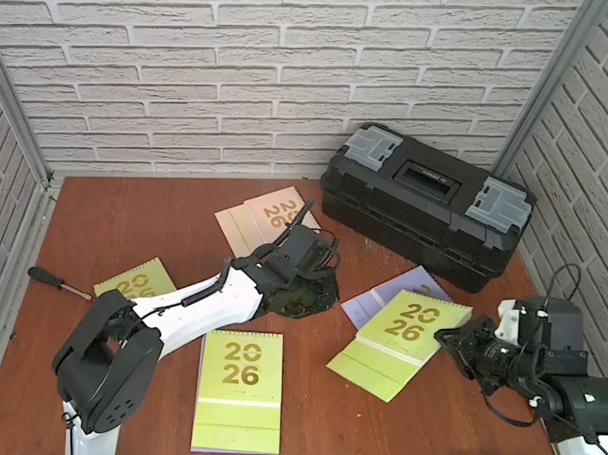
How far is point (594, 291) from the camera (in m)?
0.919
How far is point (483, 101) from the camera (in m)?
1.114
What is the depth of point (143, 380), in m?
0.491
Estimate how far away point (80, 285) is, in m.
1.021
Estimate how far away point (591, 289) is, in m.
0.927
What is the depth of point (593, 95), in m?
0.932
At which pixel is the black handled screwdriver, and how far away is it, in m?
(40, 273), 1.030 m
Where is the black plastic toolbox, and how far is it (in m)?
(455, 220), 0.928 m
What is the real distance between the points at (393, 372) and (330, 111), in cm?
63.0
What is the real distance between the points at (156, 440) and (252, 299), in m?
0.389
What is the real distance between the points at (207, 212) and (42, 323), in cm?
44.0
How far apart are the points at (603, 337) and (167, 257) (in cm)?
87.8
